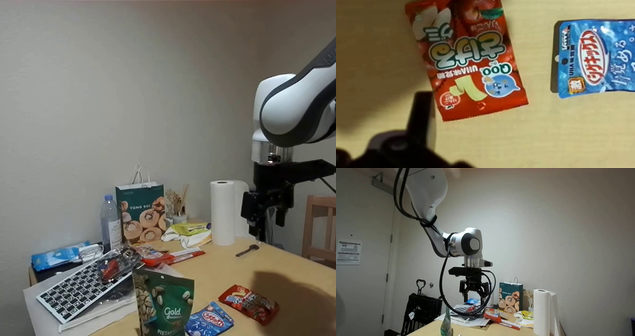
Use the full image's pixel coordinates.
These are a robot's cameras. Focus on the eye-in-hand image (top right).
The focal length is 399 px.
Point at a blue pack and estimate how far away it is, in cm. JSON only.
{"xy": [613, 56], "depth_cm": 43.3}
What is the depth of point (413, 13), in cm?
40.7
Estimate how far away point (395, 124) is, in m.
0.474
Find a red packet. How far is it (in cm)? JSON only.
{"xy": [466, 51], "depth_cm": 41.7}
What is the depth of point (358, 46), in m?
0.434
